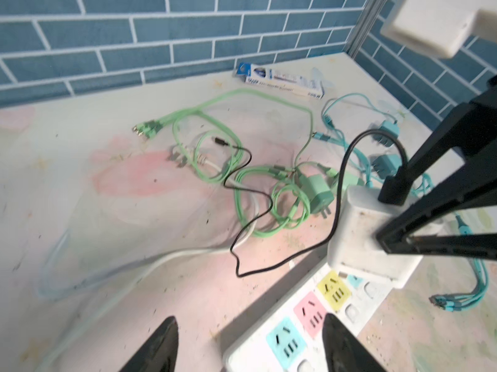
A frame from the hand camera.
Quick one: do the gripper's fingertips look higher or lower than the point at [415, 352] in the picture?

higher

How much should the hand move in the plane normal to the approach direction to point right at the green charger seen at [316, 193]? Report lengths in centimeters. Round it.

right: 11 / down: 4

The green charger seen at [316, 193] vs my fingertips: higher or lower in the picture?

higher

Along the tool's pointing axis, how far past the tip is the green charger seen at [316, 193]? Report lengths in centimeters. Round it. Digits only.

22

